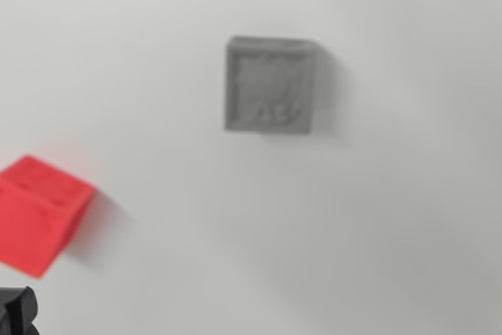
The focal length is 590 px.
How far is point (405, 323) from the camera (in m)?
0.46
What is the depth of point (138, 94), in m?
0.41
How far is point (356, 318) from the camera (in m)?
0.46
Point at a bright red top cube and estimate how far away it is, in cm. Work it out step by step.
Pixel: (33, 208)
Edge pixels: (6, 262), (51, 167)
Span in pixels = sqrt((51 - 6)^2 + (262 - 167)^2) = 105 px
Physical span: about 7.0 cm
Distance = focal length * physical span / span in pixels = 590 * 7.0 / 105 = 39.3 cm
